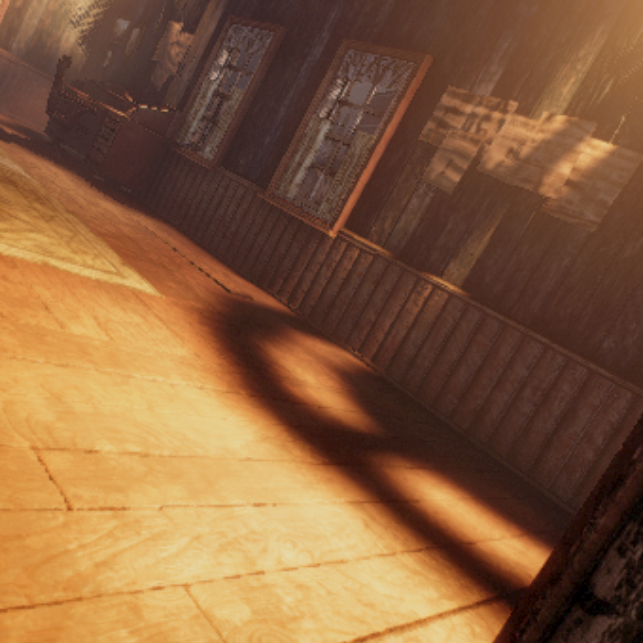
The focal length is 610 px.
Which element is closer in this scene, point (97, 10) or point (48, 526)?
point (48, 526)

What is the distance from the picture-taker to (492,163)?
4.62 metres

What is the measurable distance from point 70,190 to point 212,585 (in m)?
4.90

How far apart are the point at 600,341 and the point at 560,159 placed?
1282 millimetres

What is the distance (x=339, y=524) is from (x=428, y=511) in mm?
685

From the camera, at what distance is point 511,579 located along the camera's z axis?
244cm

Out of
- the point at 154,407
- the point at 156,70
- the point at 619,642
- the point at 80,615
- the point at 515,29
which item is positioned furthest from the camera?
the point at 156,70

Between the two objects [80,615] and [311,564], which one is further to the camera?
[311,564]

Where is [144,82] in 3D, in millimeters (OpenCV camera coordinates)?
(-2453, -3302, 7916)

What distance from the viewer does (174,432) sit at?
6.67 ft

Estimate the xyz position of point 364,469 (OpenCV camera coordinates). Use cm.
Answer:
(17, 63, 268)

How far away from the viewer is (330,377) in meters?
3.91

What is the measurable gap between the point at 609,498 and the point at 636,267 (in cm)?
343

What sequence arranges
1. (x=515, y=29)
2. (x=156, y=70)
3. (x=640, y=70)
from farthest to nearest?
(x=156, y=70) > (x=515, y=29) > (x=640, y=70)

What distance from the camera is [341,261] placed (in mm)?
5257

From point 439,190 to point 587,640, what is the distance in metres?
4.25

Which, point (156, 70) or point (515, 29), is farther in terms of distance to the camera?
point (156, 70)

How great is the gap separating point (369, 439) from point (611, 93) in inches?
116

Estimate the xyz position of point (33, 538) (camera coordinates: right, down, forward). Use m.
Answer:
(-0.61, 0.45, 1.24)

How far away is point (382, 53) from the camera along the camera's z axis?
212 inches

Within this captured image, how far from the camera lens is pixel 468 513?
288 centimetres

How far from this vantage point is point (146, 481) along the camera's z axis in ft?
5.47

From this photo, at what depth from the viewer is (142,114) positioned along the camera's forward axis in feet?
22.3
